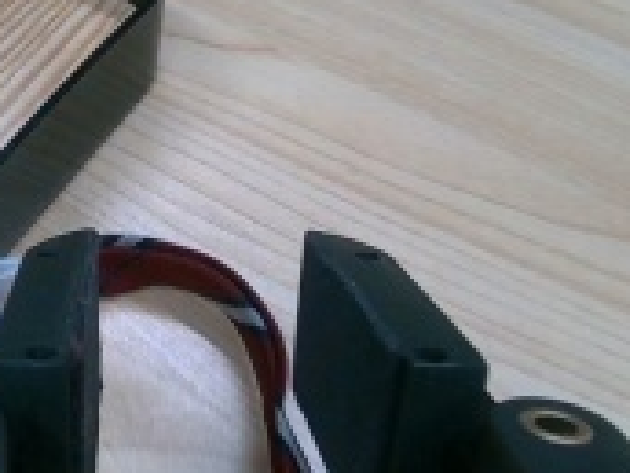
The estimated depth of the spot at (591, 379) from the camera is 181 millimetres.
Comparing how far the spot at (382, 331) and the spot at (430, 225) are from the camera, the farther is the spot at (430, 225).
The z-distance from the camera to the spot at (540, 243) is 198 millimetres.
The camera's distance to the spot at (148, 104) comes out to 198 millimetres.
